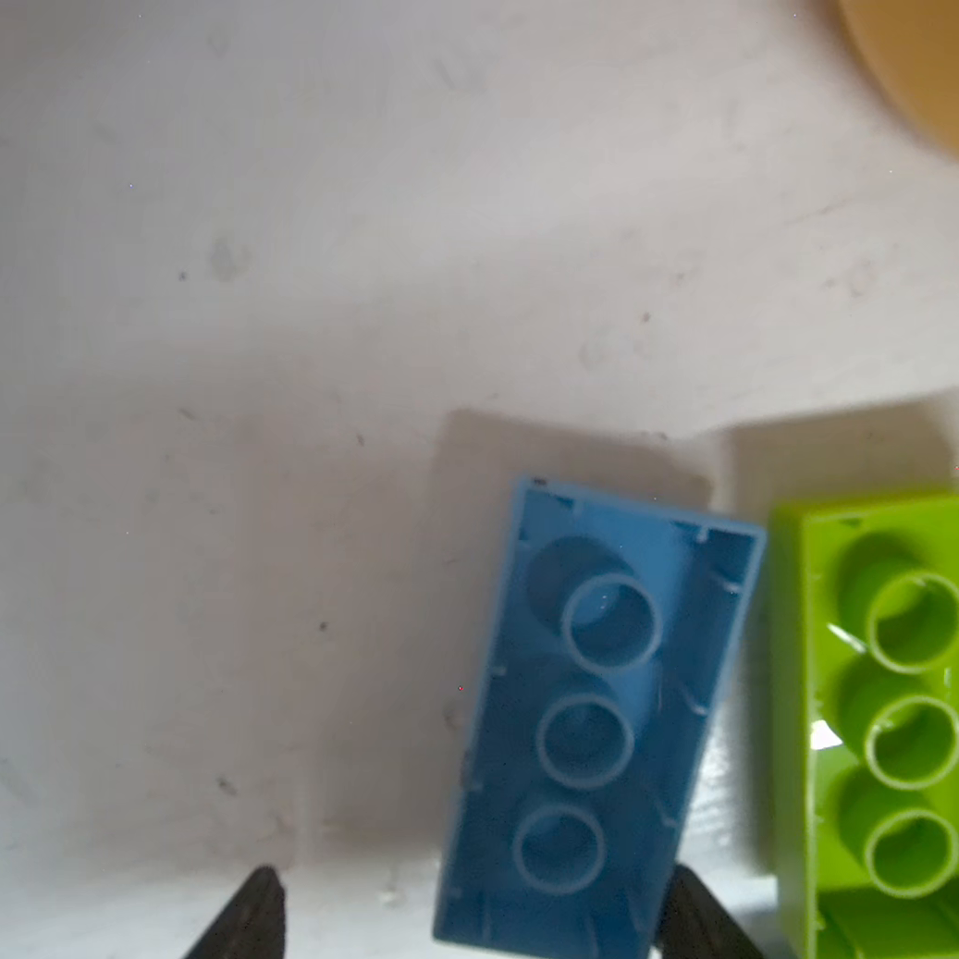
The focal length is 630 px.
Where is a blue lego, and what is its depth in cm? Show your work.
Location: (628, 580)
Edge pixels: (477, 707), (700, 751)
Size in the image = √((700 − 477)² + (751 − 707)²) = 227 px
Actual size ≈ 3.1 cm
Distance from the camera = focal length × actual size / size in the image = 630 × 3.1 / 227 = 8.6 cm
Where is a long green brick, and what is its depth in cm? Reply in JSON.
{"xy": [911, 598], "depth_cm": 8.5}
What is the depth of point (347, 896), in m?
0.104
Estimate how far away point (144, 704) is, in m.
0.098
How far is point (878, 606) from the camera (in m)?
0.082
